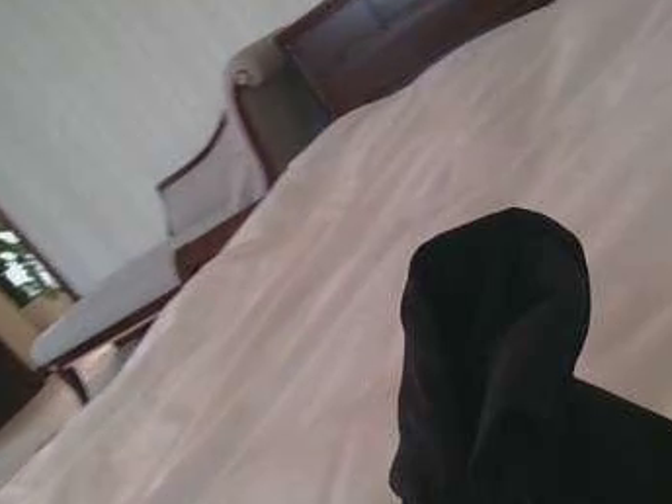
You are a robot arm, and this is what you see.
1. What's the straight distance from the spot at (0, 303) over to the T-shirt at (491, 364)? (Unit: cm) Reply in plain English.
The spot at (0, 303) and the T-shirt at (491, 364) sit about 532.6 cm from each other.
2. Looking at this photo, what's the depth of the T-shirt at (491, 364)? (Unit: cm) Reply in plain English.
The depth of the T-shirt at (491, 364) is 18.9 cm.
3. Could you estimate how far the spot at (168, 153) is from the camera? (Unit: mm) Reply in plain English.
The range from the camera to the spot at (168, 153) is 4086 mm.
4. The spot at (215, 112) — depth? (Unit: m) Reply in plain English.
The distance between the lens and the spot at (215, 112) is 3.907 m.
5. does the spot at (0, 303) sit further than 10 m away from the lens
no
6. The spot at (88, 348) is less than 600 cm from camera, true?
yes
